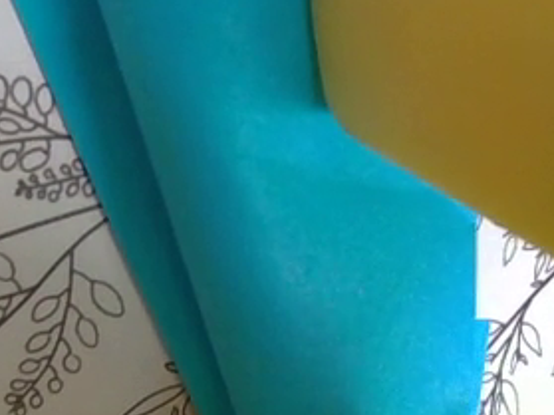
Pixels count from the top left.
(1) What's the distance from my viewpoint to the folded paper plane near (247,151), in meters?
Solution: I'd estimate 0.085 meters.
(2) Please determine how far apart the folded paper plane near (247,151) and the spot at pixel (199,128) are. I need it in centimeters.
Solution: The distance is about 0.6 centimeters.
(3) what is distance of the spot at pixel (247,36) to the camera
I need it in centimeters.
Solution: 8.4 centimeters or so.
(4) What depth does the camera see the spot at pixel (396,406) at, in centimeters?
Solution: Its depth is about 10.0 centimeters.
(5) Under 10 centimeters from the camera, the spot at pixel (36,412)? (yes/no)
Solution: yes
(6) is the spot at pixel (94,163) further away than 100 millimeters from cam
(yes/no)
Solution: no
